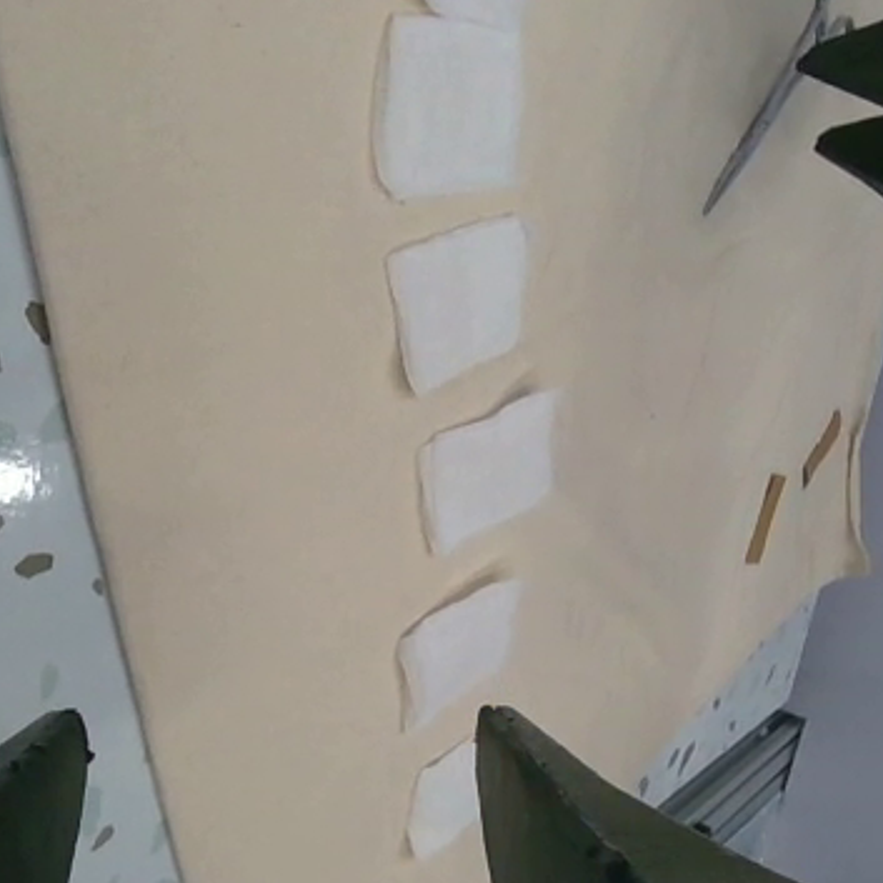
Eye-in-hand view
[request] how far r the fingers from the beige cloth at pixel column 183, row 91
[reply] 15.7 centimeters away.
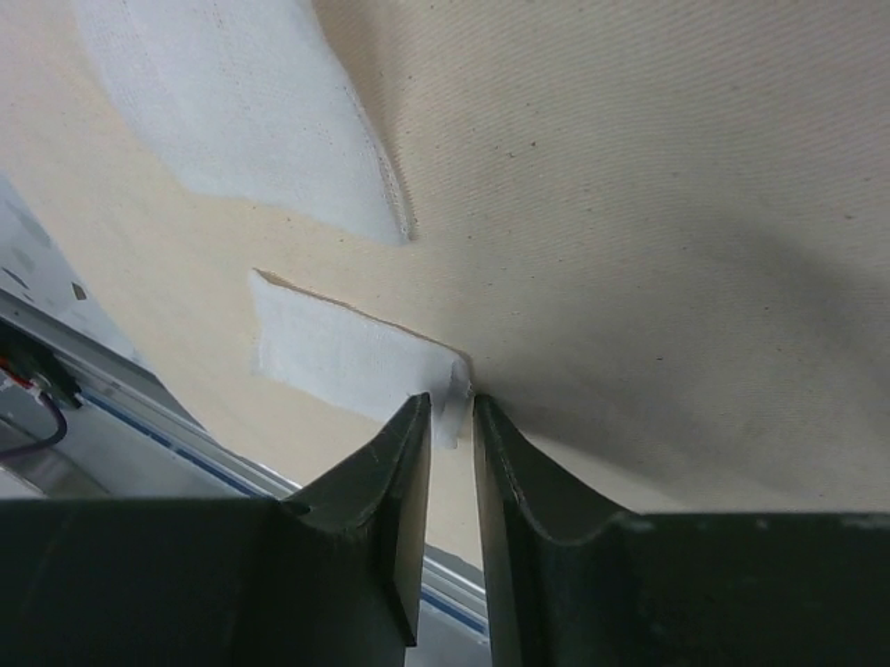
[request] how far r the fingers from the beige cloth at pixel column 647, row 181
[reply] 8.6 centimeters away.
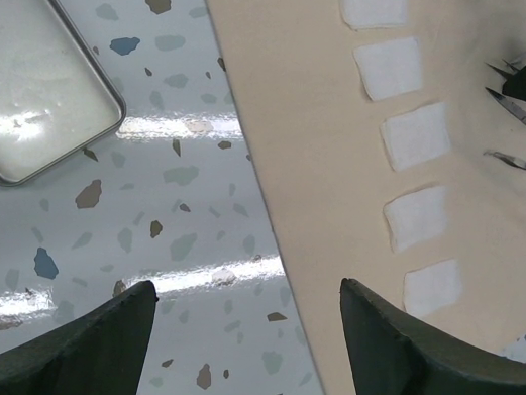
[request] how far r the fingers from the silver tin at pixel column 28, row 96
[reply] 19.7 centimeters away.
